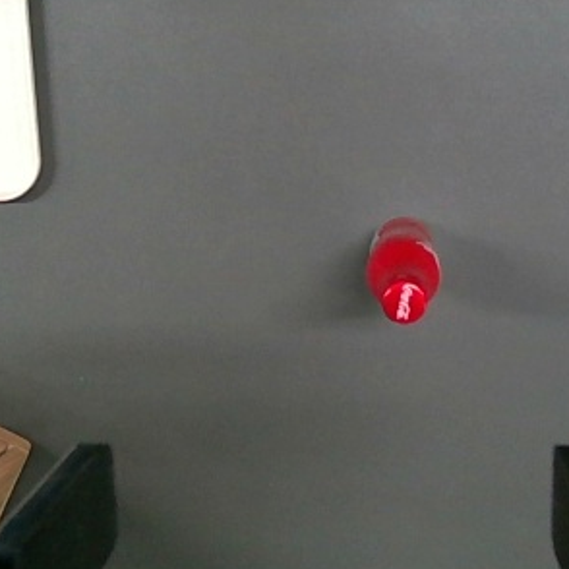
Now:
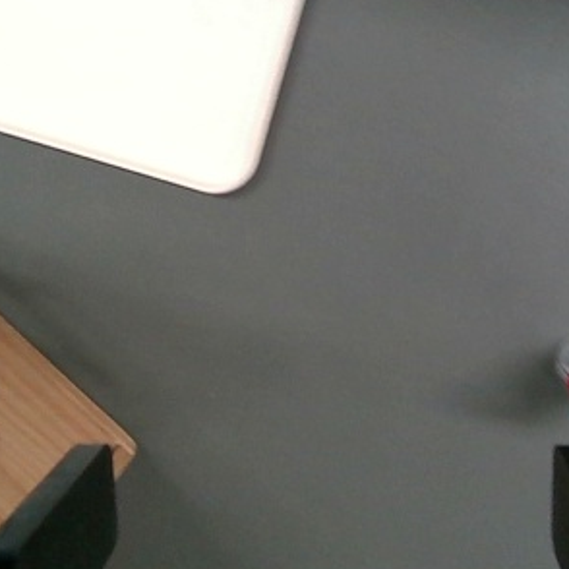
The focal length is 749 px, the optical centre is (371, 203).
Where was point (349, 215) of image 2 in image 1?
[141, 180]
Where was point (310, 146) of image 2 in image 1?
[85, 129]
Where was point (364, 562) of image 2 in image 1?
[270, 487]
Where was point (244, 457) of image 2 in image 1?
[130, 425]
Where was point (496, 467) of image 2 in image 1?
[355, 364]
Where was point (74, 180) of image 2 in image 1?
out of view
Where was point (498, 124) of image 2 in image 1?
[241, 54]
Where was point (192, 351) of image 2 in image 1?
[51, 345]
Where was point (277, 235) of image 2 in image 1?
[86, 218]
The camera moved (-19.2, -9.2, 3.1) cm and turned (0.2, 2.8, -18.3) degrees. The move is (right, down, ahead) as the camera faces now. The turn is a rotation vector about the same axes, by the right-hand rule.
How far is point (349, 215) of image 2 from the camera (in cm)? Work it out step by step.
In image 1: (141, 180)
Lens distortion: small
Without the rotation = (141, 180) rotated by (-0.2, -2.8, 18.3) degrees = (120, 104)
Disparity in x = 120 - 349 = -229 px
Pixels from centre = 120 - 371 = -251 px
Depth = (focal length * move right - pixels from centre * move ahead) / disparity = (749 * (-19.2) - (-251) * 3.1) / (-229) = (-14380.8 - (-778.1)) / (-229) = -13602.7 / (-229) = 59.4 cm
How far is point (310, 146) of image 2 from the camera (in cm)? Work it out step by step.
In image 1: (85, 129)
Lens distortion: small
Without the rotation = (85, 129) rotated by (-0.2, -2.8, 18.3) degrees = (81, 37)
Disparity in x = 81 - 310 = -229 px
Pixels from centre = 81 - 371 = -290 px
Depth = (focal length * move right - pixels from centre * move ahead) / disparity = (749 * (-19.2) - (-290) * 3.1) / (-229) = (-14380.8 - (-899)) / (-229) = -13481.8 / (-229) = 58.9 cm
